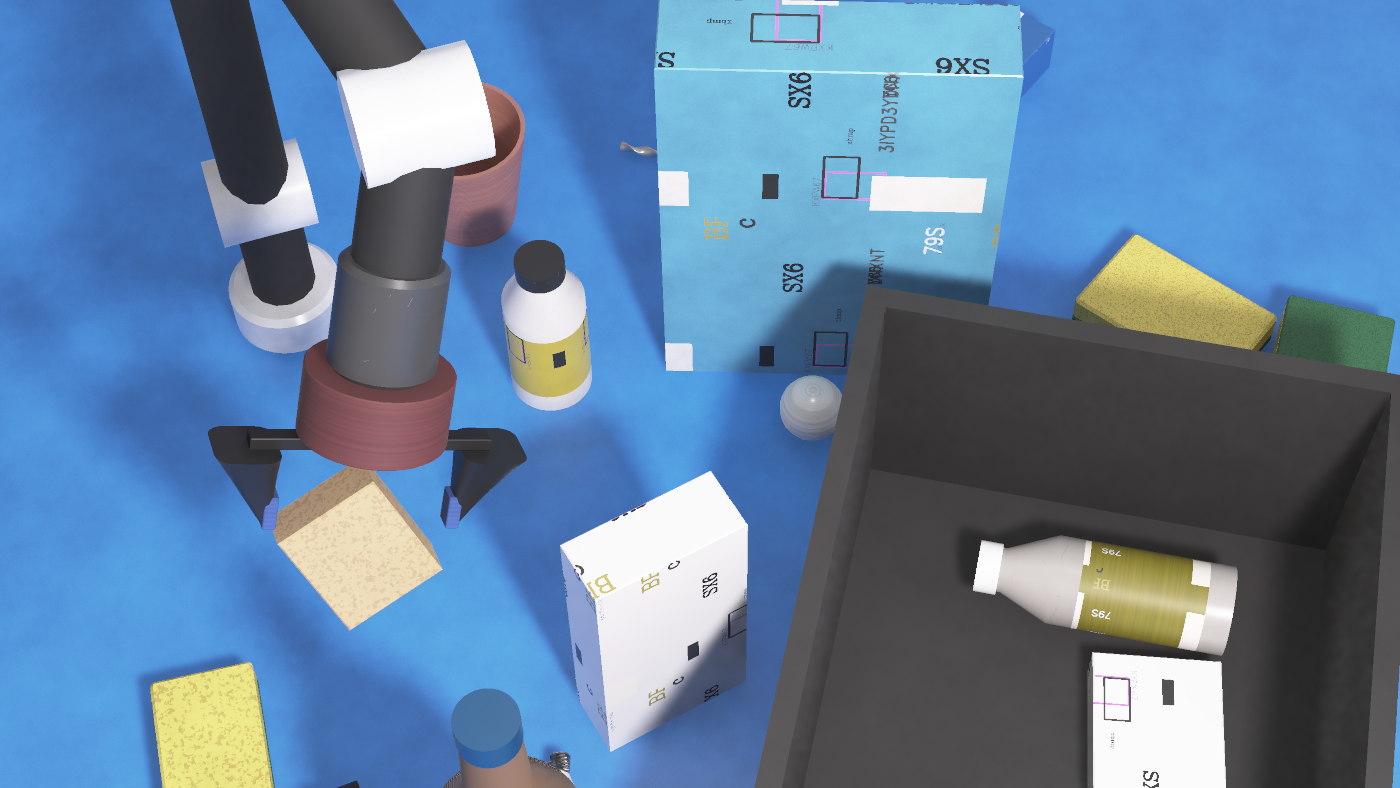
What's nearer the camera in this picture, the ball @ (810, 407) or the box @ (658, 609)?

The box

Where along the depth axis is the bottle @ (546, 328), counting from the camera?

4.5 feet

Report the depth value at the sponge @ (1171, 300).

4.8 feet

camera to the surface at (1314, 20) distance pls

5.4 feet

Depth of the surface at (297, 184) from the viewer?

4.5 feet

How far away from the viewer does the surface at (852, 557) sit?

4.6 feet

